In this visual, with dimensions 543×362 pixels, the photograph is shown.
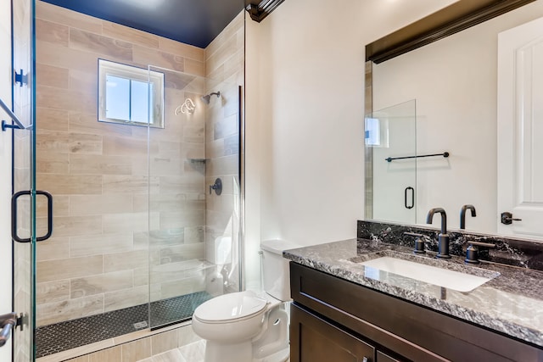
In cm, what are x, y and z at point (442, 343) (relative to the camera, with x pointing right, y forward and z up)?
(44, 72, -42)

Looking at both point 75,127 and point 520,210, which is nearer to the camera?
point 520,210

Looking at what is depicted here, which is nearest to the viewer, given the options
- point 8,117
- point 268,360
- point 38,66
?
point 8,117

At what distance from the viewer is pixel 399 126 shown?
1.48 meters

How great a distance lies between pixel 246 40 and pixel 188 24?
573 millimetres

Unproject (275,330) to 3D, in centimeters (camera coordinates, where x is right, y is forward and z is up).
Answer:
(3, 187, -100)

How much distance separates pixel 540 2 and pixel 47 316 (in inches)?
136

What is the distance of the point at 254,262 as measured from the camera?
245 cm

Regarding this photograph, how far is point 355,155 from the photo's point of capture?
166 centimetres

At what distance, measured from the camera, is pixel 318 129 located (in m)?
1.91

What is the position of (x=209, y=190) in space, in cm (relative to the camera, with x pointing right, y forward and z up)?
(-59, 264, -9)

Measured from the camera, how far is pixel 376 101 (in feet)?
5.13

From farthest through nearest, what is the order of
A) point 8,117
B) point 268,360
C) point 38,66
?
point 38,66 → point 268,360 → point 8,117

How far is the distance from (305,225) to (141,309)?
1.71m

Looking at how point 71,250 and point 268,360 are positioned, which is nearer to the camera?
point 268,360

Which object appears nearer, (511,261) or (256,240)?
(511,261)

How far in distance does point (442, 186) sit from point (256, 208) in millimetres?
1501

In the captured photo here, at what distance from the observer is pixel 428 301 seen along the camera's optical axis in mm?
743

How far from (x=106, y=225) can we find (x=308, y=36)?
229 cm

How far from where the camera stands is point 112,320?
2.27 m

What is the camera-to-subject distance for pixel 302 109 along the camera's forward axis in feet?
6.72

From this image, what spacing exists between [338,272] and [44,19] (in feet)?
9.54

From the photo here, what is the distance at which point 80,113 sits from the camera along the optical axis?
2.36 metres
